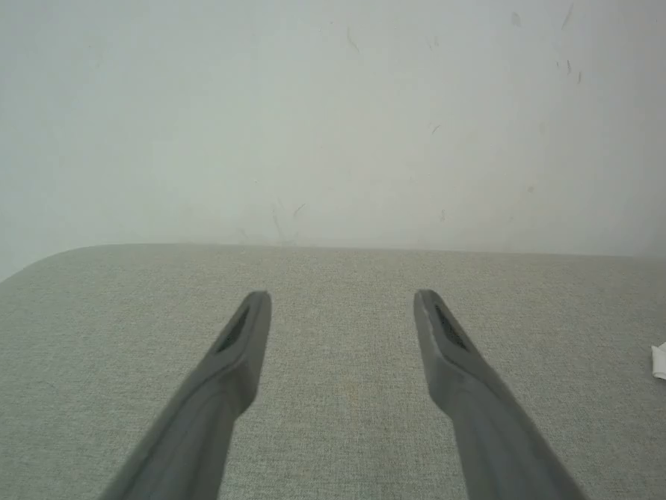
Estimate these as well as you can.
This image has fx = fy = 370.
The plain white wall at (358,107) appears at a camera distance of 51 cm.
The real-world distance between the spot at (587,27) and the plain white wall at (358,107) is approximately 31 cm.
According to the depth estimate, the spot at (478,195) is 56 cm from the camera.
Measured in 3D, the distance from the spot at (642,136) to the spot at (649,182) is 8 cm.
